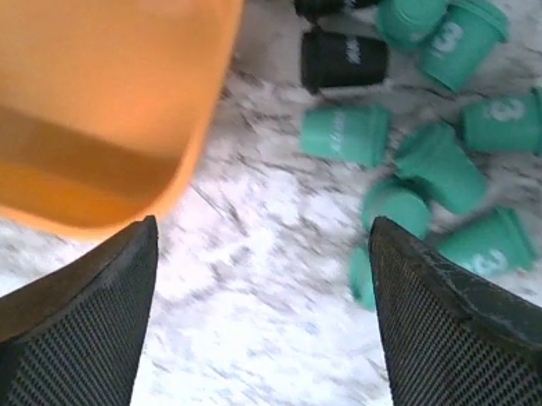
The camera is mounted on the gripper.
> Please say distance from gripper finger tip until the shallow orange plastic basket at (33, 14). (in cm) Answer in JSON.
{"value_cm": 23.9}
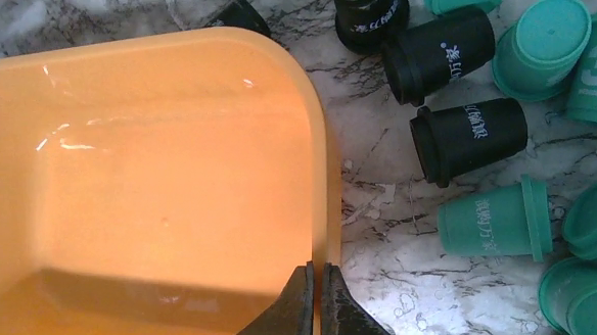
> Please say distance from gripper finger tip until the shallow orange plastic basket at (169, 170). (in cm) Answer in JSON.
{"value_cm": 13.6}
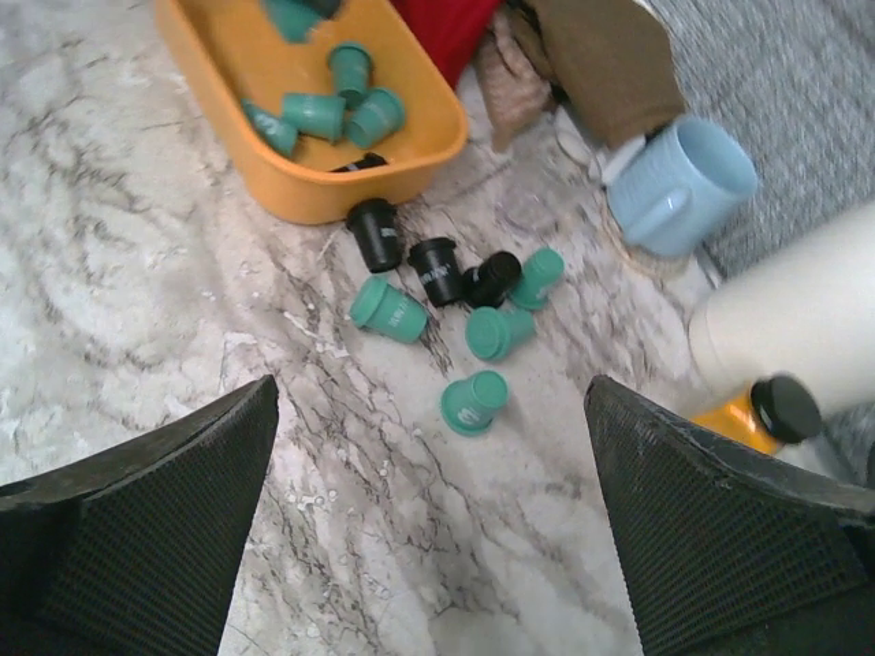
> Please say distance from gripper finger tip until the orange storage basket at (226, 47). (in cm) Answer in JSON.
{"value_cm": 38.6}
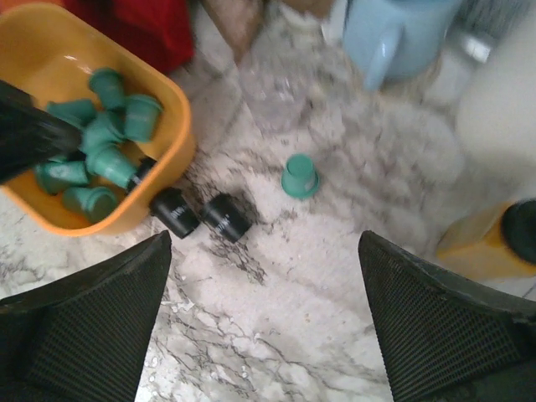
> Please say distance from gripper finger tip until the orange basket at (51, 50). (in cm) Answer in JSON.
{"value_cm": 37.7}
